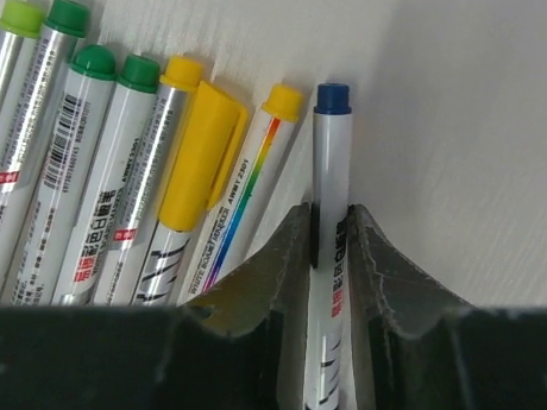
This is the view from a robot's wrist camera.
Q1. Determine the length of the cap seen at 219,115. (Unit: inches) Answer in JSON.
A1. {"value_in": 1.6}

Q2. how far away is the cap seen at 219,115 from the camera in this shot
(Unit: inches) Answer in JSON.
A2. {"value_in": 5.4}

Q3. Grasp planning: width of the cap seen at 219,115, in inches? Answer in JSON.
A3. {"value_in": 0.6}

